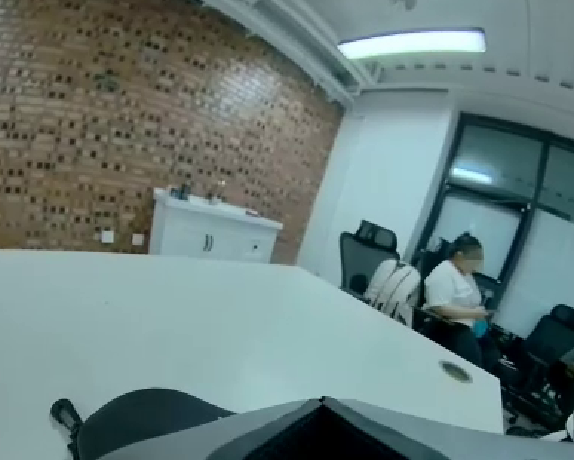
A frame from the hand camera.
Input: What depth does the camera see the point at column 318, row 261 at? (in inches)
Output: Approximately 105.3in.
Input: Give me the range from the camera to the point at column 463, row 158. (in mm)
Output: The point at column 463, row 158 sits about 1968mm away.
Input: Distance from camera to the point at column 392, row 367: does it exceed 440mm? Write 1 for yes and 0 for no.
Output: 0
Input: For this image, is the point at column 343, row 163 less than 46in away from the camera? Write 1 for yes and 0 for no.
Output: 0
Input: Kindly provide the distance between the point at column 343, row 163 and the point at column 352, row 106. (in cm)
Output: Around 79.9cm, point to point.
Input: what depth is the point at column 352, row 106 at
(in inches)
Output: I'd say 107.7in.
